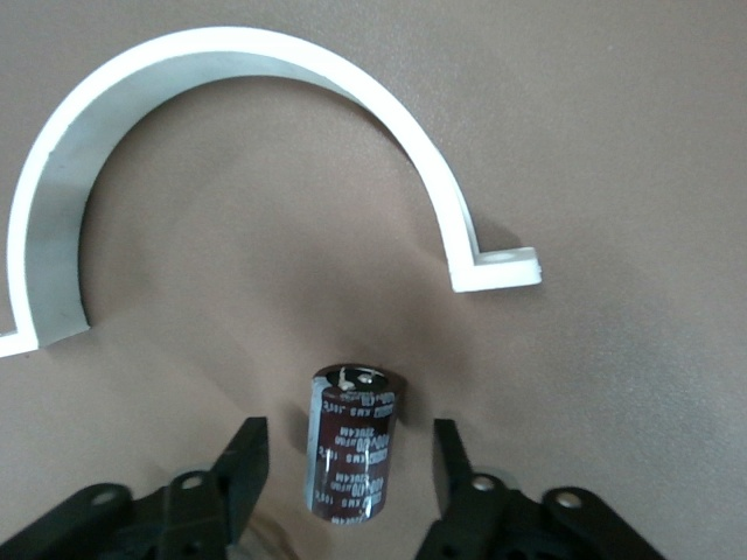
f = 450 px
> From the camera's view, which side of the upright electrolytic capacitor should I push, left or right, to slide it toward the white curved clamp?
right
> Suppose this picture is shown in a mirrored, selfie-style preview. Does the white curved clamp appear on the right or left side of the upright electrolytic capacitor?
right
